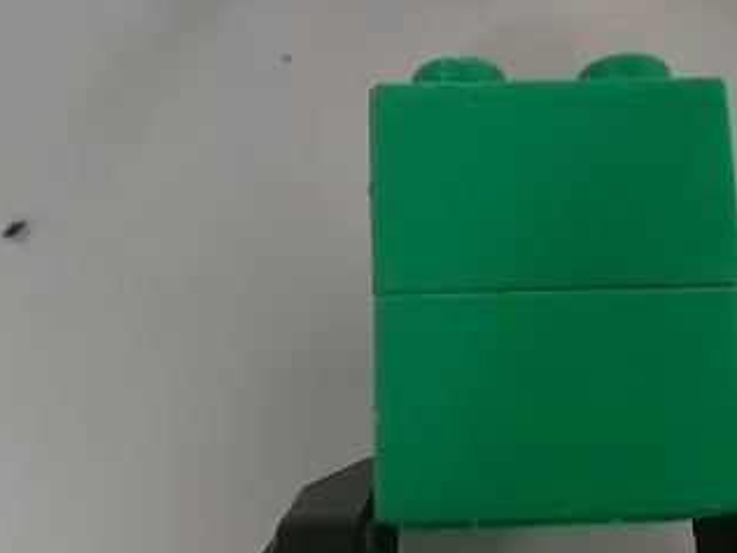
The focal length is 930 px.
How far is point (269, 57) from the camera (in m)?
0.117
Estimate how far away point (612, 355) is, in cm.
7.8
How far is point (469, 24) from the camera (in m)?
0.121
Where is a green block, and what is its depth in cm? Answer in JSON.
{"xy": [528, 407], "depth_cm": 7.8}
